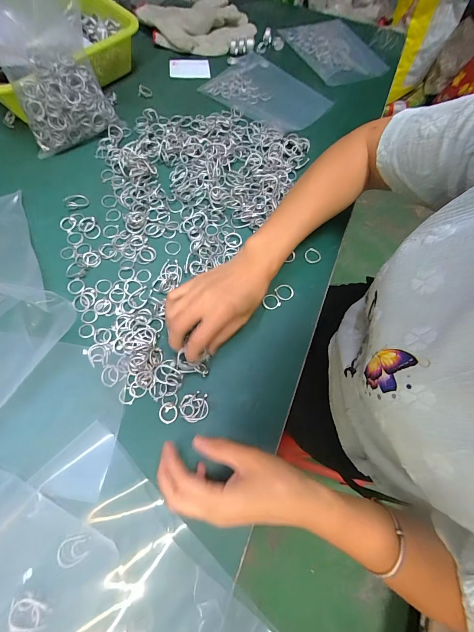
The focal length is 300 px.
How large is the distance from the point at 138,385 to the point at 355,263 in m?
1.27

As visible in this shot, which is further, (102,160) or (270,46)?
(270,46)

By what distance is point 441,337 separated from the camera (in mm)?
220

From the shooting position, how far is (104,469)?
299 millimetres

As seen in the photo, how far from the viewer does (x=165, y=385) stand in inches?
12.94

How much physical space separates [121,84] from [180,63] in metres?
0.13

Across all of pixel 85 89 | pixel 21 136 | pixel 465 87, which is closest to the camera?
pixel 85 89

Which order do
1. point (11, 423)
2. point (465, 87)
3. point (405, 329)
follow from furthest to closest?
1. point (465, 87)
2. point (11, 423)
3. point (405, 329)

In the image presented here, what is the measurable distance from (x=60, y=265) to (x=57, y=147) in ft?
0.69

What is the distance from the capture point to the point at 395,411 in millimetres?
234

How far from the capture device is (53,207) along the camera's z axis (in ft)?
1.38

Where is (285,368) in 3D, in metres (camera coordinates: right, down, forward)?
(0.059, 0.064, 0.359)

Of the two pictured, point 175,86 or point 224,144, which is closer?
point 224,144

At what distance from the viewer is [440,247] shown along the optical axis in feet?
0.80

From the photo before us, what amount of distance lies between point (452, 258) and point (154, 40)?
0.69 metres

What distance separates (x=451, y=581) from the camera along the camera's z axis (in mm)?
264

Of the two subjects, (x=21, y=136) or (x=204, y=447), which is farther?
(x=21, y=136)

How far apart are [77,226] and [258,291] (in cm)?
27.7

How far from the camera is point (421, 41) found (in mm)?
1149

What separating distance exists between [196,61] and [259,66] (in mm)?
122

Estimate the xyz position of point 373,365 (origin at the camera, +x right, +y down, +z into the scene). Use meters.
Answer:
(0.122, 0.044, 0.263)

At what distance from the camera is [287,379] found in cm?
35.6

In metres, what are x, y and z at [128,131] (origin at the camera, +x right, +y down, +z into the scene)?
(-0.179, -0.303, 0.486)
